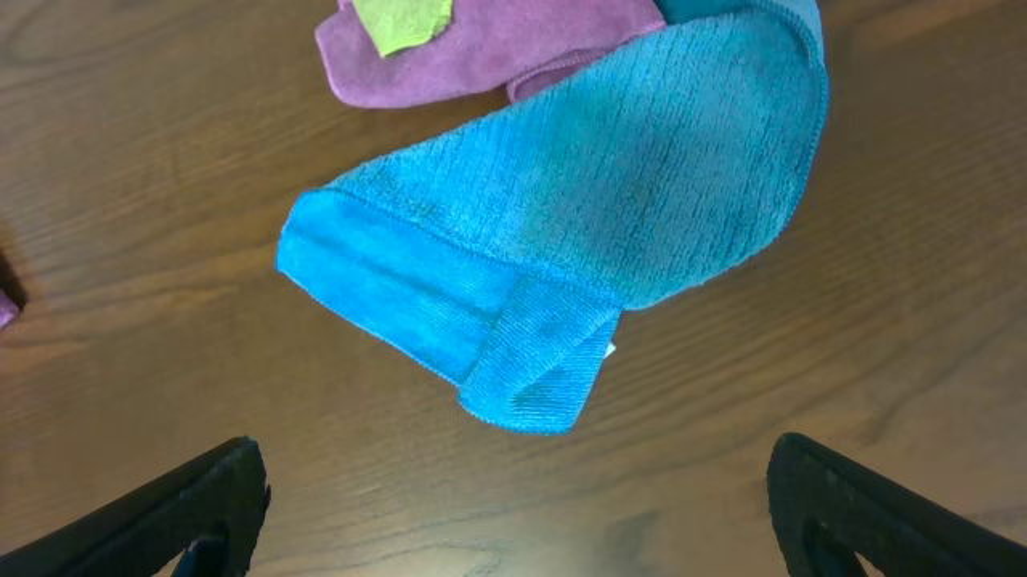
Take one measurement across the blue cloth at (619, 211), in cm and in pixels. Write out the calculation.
Real span ≈ 24.7 cm
Opposite edges: (385, 339), (827, 100)
Apparent span = √((827 - 385)² + (339 - 100)²) = 502 px
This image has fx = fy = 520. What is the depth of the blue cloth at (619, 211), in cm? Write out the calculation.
Distance = focal length · real span / apparent span = 520 · 24.7 / 502 = 25.6 cm
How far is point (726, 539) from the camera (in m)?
0.234
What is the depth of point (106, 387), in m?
0.310
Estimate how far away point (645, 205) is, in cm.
24.8
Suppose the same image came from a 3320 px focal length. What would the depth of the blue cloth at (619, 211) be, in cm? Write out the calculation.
Distance = focal length · real span / apparent span = 3320 · 24.7 / 502 = 163.4 cm
